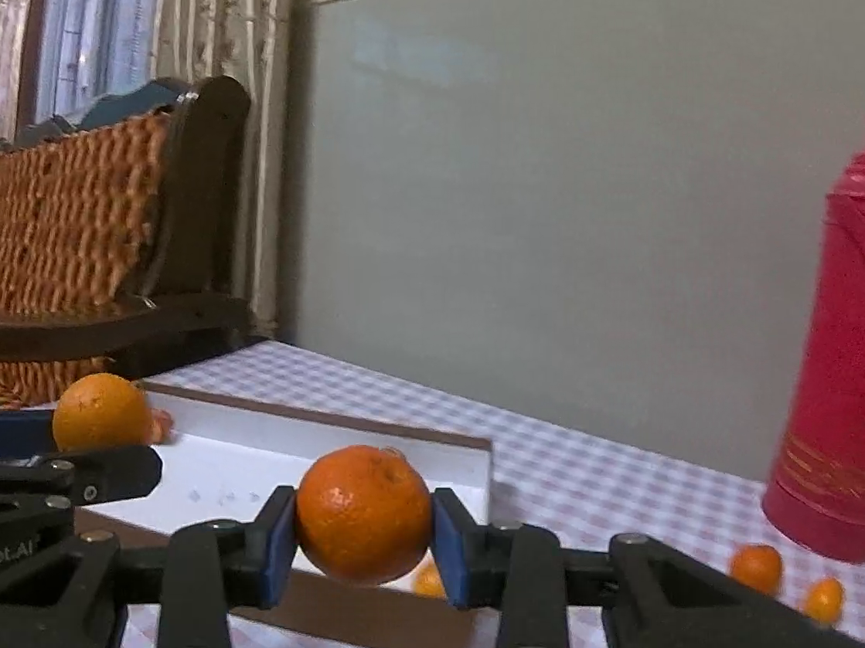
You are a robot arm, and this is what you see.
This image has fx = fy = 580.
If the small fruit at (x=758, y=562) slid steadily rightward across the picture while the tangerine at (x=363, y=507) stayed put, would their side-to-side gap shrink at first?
no

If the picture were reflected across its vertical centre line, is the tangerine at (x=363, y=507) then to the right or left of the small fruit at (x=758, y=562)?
right

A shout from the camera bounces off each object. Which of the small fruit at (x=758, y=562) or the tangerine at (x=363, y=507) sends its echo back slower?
the small fruit

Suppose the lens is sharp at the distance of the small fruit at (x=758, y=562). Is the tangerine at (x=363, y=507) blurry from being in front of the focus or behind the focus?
in front of the focus

